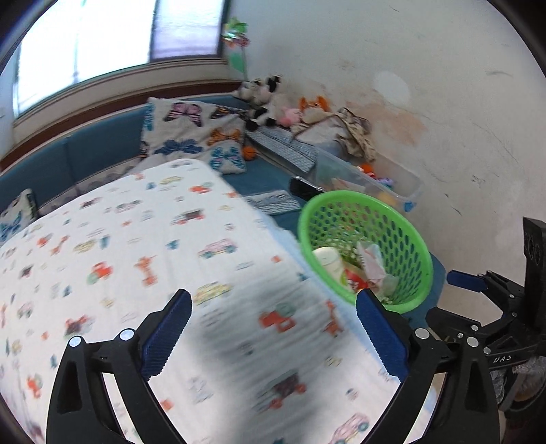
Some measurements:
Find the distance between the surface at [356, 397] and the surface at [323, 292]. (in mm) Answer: 140 mm
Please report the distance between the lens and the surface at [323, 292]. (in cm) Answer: 25.3 cm
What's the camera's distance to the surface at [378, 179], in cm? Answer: 86.4 cm
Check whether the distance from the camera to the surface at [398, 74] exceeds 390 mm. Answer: yep
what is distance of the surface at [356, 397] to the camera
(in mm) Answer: 158 mm
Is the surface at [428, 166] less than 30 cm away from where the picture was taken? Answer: nope
